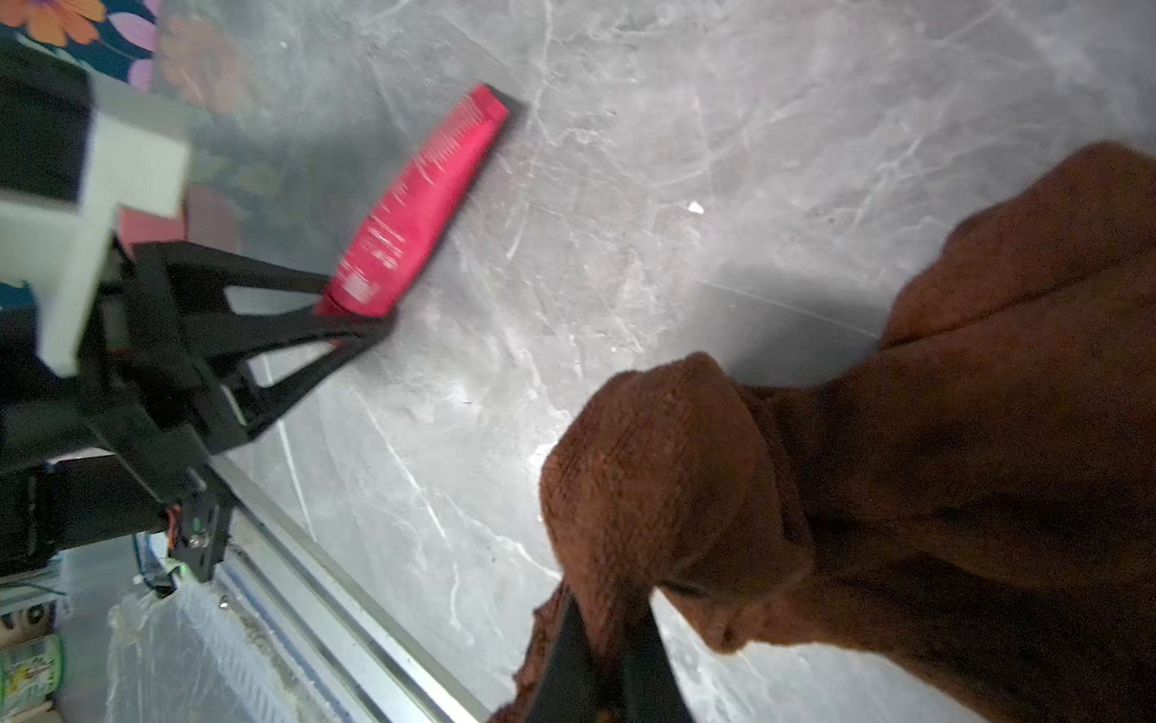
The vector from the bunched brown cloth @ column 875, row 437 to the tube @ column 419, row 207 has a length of 20.2 cm.
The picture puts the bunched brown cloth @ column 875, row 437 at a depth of 10.6 cm.
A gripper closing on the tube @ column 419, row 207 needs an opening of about 3.3 cm.
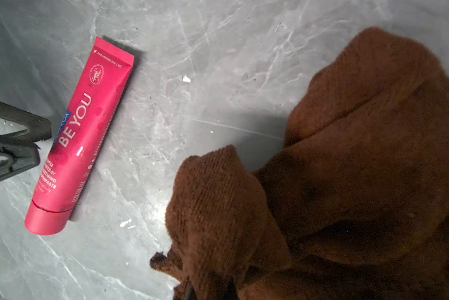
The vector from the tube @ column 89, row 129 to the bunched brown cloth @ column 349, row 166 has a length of 16.3 cm.
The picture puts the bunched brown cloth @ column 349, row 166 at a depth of 10.2 cm.
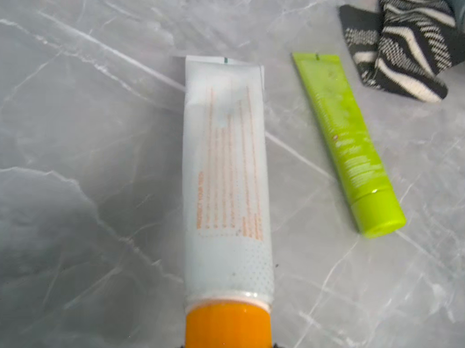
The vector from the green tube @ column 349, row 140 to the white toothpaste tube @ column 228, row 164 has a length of 13.2 cm.
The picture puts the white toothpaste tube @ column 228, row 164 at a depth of 11.6 cm.
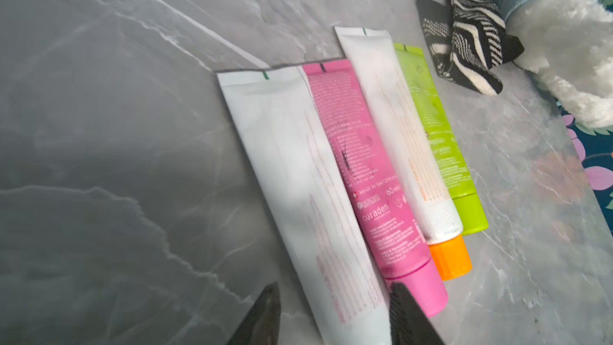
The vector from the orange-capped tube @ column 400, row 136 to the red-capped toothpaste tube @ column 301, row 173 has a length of 7.3 cm.
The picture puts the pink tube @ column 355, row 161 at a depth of 15.1 cm.
